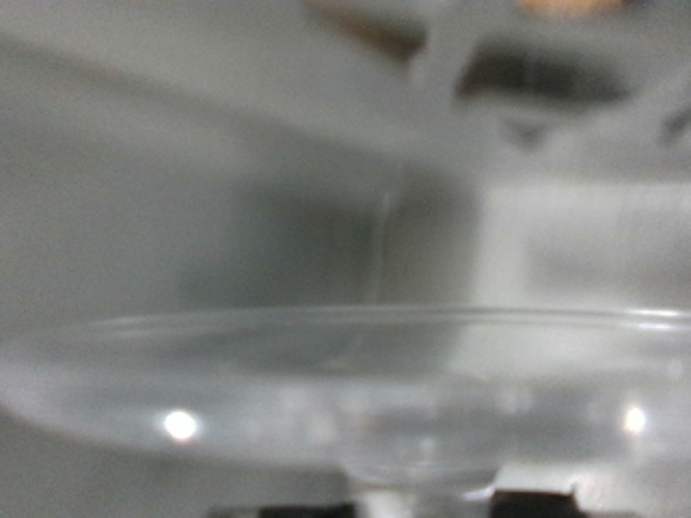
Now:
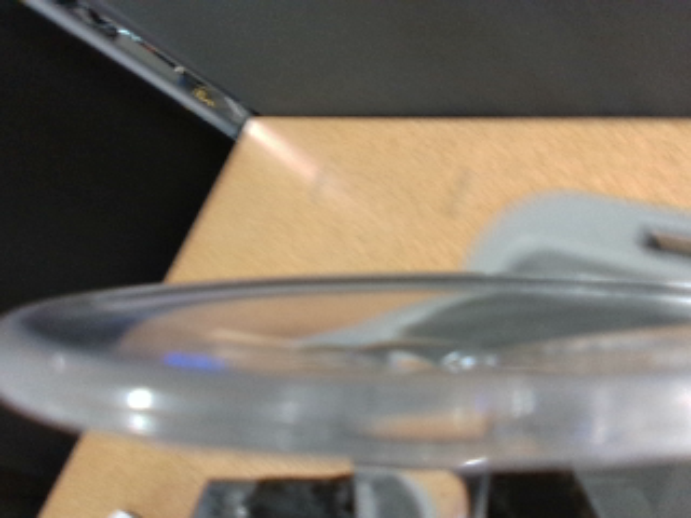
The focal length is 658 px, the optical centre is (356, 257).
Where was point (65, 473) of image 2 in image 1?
out of view
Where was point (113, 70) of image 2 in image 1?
out of view
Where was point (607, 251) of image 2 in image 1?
out of view
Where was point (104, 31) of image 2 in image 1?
out of view
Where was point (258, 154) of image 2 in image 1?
out of view
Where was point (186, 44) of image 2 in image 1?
out of view
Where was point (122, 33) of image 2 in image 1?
out of view
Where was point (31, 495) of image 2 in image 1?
out of view
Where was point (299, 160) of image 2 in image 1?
out of view
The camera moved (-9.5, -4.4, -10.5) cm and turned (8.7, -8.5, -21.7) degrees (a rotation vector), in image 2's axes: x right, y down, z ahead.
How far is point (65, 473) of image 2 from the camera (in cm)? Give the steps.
In image 1: out of view, so can't triangulate
Estimated depth ≈ 67.1 cm
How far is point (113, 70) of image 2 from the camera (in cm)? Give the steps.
In image 1: out of view, so can't triangulate
Estimated depth ≈ 70.0 cm
